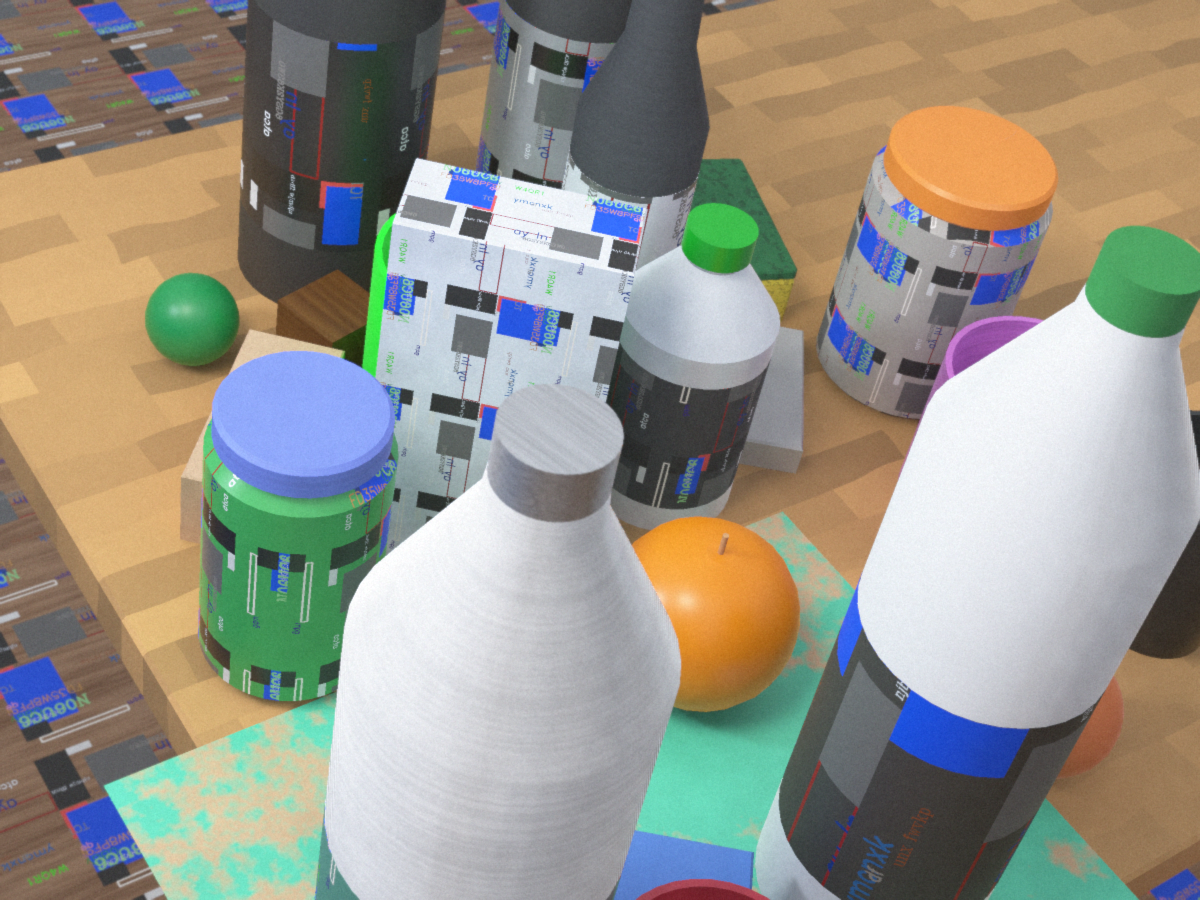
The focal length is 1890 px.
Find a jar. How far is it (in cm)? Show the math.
Position in the image: (291, 518)
Endpoints: (201, 523), (388, 528)
Apparent size = sqrt((388 - 201)**2 + (528 - 523)**2) = 187 px
Actual size ~ 6.9 cm
Distance = focal length * actual size / apparent size = 1890 * 6.9 / 187 = 69.7 cm
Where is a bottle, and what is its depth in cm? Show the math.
Position in the image: (998, 595)
Endpoints: (879, 530), (1137, 631)
Apparent size = sqrt((1137 - 879)**2 + (631 - 530)**2) = 277 px
Actual size ~ 8.5 cm
Distance = focal length * actual size / apparent size = 1890 * 8.5 / 277 = 58.0 cm
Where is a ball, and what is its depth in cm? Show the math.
Position in the image: (192, 319)
Endpoints: (145, 319), (239, 319)
Apparent size = 239 - 145 = 94 px
Actual size ~ 4.2 cm
Distance = focal length * actual size / apparent size = 1890 * 4.2 / 94 = 84.4 cm
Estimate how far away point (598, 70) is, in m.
0.832
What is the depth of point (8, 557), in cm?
188.9
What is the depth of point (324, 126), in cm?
84.4
